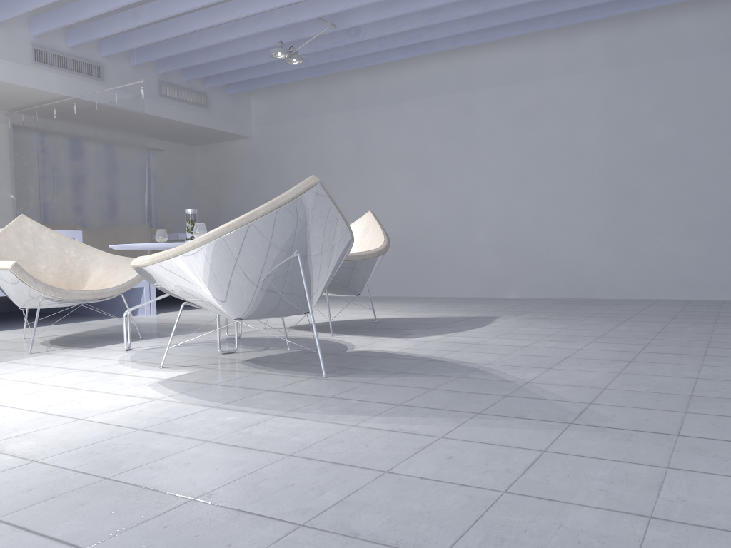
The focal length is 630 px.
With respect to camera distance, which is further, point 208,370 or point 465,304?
point 465,304

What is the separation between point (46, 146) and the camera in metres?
5.99

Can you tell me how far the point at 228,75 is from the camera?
715 centimetres

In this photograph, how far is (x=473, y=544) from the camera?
0.97m

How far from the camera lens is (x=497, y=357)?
2725 mm

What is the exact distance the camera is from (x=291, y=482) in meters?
1.26

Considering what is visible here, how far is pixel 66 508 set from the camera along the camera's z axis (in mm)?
1155

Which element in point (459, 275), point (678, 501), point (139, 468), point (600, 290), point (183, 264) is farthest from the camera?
point (459, 275)

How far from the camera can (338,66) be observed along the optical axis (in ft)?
22.3

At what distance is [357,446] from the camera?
1.49 m

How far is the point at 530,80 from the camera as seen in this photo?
245 inches

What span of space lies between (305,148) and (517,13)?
306 centimetres

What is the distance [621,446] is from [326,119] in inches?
255

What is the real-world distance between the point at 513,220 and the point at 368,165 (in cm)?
181

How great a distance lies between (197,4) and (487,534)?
4.95 m

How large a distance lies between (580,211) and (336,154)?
287 cm

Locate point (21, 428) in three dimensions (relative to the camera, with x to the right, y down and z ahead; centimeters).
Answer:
(-94, 42, 173)

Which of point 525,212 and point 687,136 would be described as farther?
point 525,212

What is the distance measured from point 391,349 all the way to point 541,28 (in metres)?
3.98

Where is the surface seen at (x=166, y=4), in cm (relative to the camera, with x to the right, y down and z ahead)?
(-162, -219, 516)

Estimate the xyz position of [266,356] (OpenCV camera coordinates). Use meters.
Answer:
(-0.46, 0.38, 2.91)

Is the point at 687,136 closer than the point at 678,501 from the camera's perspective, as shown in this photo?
No

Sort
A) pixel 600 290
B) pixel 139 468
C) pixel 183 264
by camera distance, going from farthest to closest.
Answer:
1. pixel 600 290
2. pixel 183 264
3. pixel 139 468
